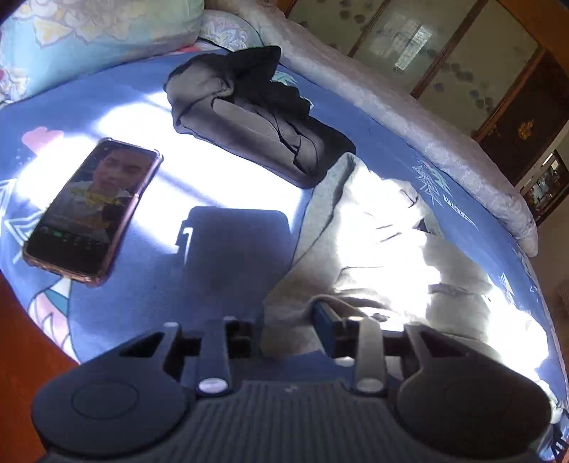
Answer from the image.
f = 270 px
The range from the camera to the spot at pixel (x=467, y=185) is 0.833 m.
From the lens, the spot at pixel (x=449, y=297) is about 0.309 m away.
Looking through the camera, the spot at pixel (x=413, y=63) is about 1.610 m away.
The spot at pixel (x=309, y=176) lies at roughly 0.326 m from the camera.
Measured from the camera, the farther of the spot at pixel (x=117, y=415) and the spot at pixel (x=438, y=300) is the spot at pixel (x=438, y=300).
In camera coordinates, the spot at pixel (x=472, y=435) has a depth of 0.035 m.
Going straight from the spot at pixel (x=472, y=435) to the spot at pixel (x=438, y=300) covers 0.310 m.
